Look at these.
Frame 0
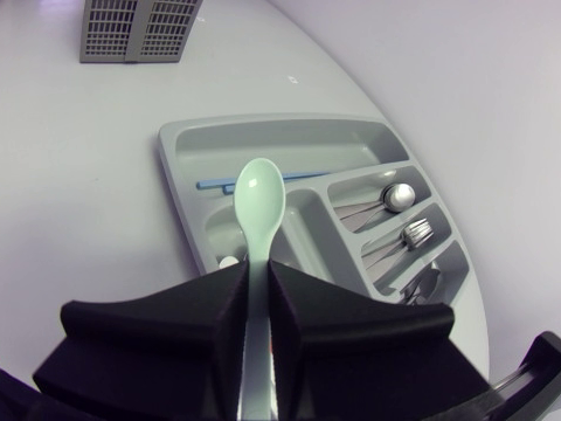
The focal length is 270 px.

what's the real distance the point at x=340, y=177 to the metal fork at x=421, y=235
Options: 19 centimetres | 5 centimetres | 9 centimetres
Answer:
19 centimetres
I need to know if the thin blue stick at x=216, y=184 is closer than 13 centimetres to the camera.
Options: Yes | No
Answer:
No
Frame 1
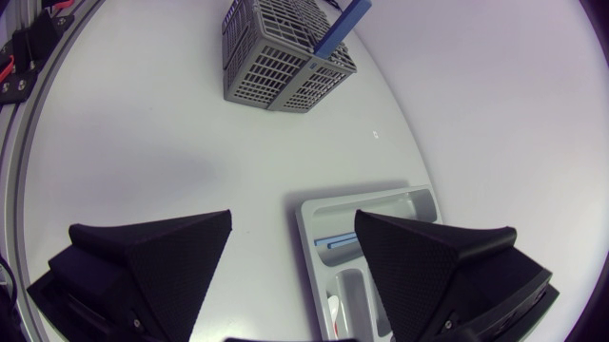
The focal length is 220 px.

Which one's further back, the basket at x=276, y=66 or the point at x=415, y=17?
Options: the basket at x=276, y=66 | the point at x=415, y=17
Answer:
the point at x=415, y=17
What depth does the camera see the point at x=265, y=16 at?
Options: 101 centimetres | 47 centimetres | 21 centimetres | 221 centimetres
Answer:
21 centimetres
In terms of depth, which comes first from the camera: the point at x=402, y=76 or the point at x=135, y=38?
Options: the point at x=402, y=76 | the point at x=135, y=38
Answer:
the point at x=135, y=38
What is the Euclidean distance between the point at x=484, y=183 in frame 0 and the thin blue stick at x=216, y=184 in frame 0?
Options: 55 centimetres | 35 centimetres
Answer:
55 centimetres
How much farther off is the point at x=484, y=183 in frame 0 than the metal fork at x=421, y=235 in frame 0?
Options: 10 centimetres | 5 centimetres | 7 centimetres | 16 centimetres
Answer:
10 centimetres
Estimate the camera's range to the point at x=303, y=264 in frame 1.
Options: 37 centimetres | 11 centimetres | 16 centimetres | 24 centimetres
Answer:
24 centimetres
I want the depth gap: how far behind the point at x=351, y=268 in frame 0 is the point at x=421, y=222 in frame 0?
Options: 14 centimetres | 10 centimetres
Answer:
14 centimetres
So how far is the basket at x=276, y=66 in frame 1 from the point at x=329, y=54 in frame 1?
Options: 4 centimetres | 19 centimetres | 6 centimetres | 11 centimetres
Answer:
6 centimetres
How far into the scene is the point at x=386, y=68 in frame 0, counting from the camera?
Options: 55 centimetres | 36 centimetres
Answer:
55 centimetres
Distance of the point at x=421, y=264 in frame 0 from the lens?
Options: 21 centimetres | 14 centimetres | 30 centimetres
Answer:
30 centimetres
